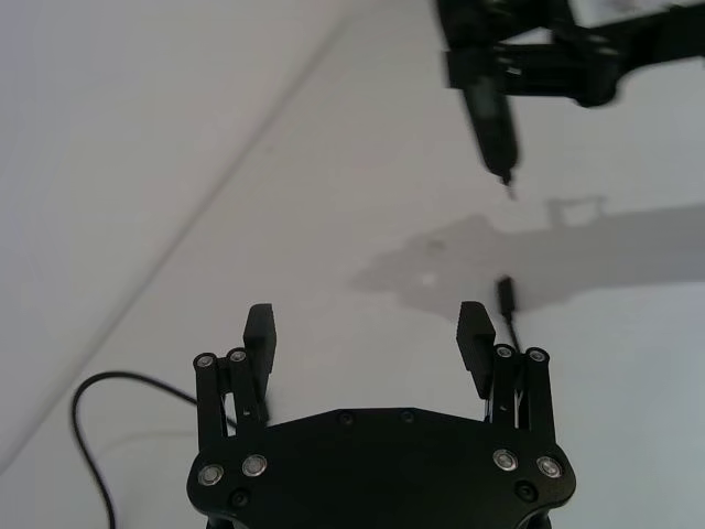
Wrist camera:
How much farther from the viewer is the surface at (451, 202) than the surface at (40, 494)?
~9.7 centimeters.
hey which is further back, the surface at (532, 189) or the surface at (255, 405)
The surface at (532, 189).
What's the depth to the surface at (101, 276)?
~40.0 centimeters.
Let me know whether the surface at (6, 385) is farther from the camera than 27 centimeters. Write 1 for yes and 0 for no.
1
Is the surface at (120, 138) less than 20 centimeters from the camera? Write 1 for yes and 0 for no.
0
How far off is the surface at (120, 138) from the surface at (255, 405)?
~36.7 centimeters.
